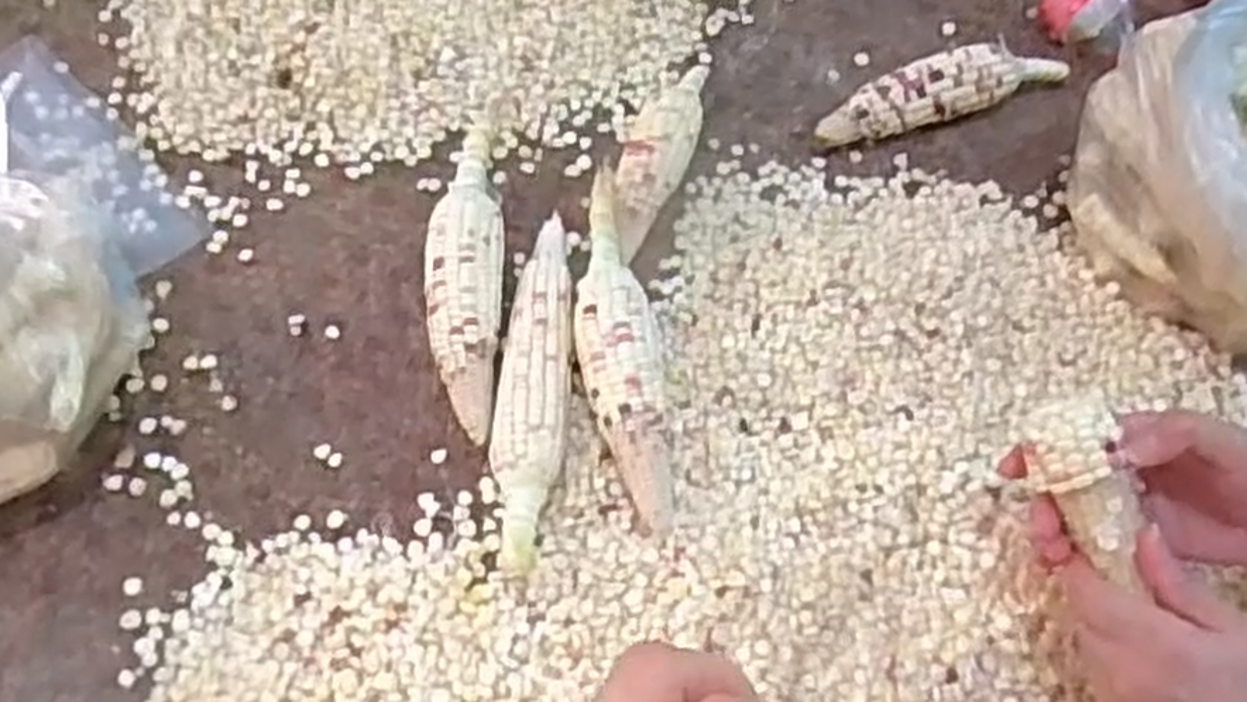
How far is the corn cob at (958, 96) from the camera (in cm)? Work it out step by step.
Edge pixels: (816, 142), (1061, 61)
Actual span: about 19.9 cm
Span in pixels = sqrt((1061 - 816)^2 + (142 - 61)^2) = 258 px
Focal length: about 1120 px
Distance = focal length * actual span / span in pixels = 1120 * 19.9 / 258 = 86.4 cm
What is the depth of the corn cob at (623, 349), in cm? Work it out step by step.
Edge pixels: (600, 170), (653, 535)
Actual span: about 23.2 cm
Span in pixels = sqrt((653 - 600)^2 + (535 - 170)^2) = 369 px
Distance = focal length * actual span / span in pixels = 1120 * 23.2 / 369 = 70.4 cm
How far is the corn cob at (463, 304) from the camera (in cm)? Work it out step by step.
Edge pixels: (477, 123), (475, 445)
Actual span: about 21.0 cm
Span in pixels = sqrt((477 - 475)^2 + (445 - 123)^2) = 322 px
Distance = focal length * actual span / span in pixels = 1120 * 21.0 / 322 = 73.0 cm
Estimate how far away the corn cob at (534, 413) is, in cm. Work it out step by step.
Edge pixels: (559, 213), (508, 571)
Actual span: about 22.4 cm
Span in pixels = sqrt((559 - 508)^2 + (571 - 213)^2) = 362 px
Distance = focal length * actual span / span in pixels = 1120 * 22.4 / 362 = 69.3 cm
